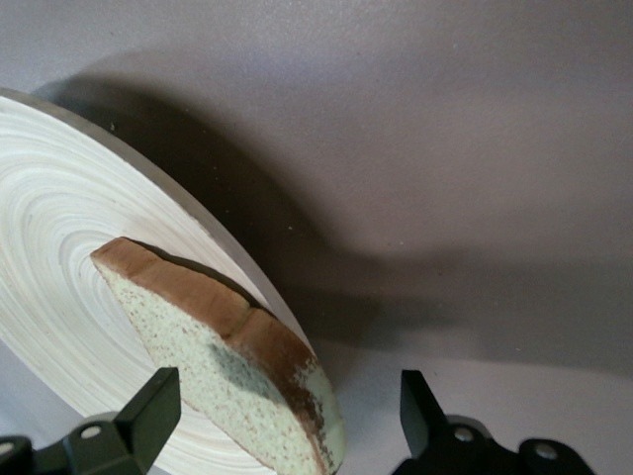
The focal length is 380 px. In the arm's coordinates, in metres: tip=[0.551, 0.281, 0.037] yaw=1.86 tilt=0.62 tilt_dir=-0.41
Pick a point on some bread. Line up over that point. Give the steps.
Bread: pixel (251, 376)
Going straight down, the gripper lands at: (293, 378)
Gap right in the picture ≈ -0.009 m
Gap up in the picture ≈ 0.016 m
Picture right, in the arm's axes = (cos(yaw), sin(yaw)) = (cos(1.86), sin(1.86)) = (-0.285, 0.958)
Picture up, in the arm's axes = (-sin(yaw), cos(yaw)) = (-0.958, -0.285)
Move = gap right · picture right + gap up · picture up = -0.009 · (-0.285, 0.958) + 0.016 · (-0.958, -0.285) = (-0.013, -0.013) m
Target = tip + move = (0.551, 0.281) + (-0.013, -0.013) = (0.538, 0.268) m
Length of the move = √((-0.013)² + (-0.013)²) = 0.018 m
Lined up to begin with (within 0.02 m)? 0.018 < 0.02, so yes
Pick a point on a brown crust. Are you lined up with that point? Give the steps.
Brown crust: pixel (247, 329)
Going straight down, the gripper lands at: (293, 378)
Gap right in the picture ≈ -0.013 m
Gap up in the picture ≈ 0.033 m
Picture right, in the arm's axes = (cos(yaw), sin(yaw)) = (cos(1.86), sin(1.86)) = (-0.285, 0.958)
Picture up, in the arm's axes = (-sin(yaw), cos(yaw)) = (-0.958, -0.285)
Move = gap right · picture right + gap up · picture up = -0.013 · (-0.285, 0.958) + 0.033 · (-0.958, -0.285) = (-0.028, -0.022) m
Target = tip + move = (0.551, 0.281) + (-0.028, -0.022) = (0.523, 0.259) m
Length of the move = √((-0.028)² + (-0.022)²) = 0.036 m
Lined up (within 0.02 m)? 0.036 ≥ 0.02, so no
